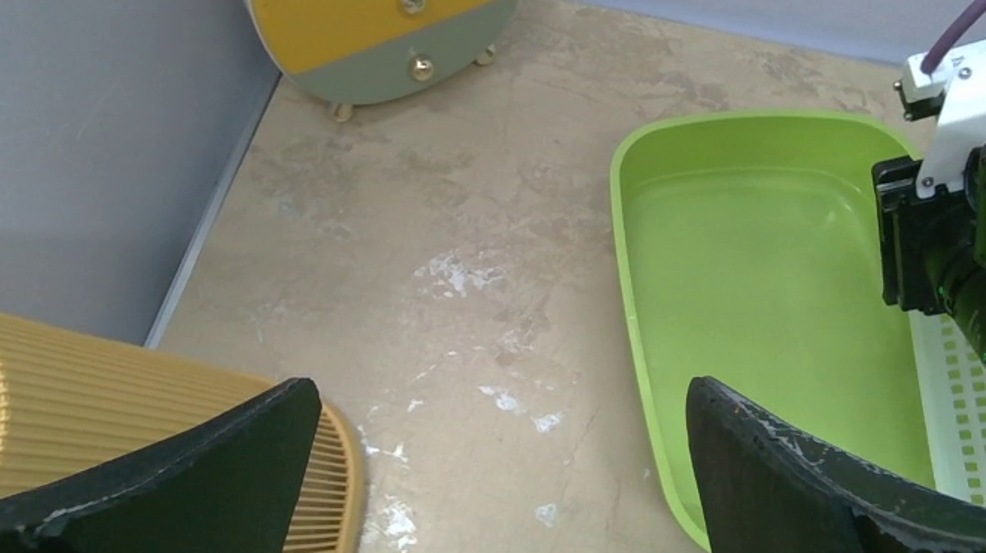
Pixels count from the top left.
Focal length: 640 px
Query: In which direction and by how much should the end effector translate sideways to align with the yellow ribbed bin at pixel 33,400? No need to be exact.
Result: left 6 in
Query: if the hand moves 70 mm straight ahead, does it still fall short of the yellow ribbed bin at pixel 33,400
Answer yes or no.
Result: no
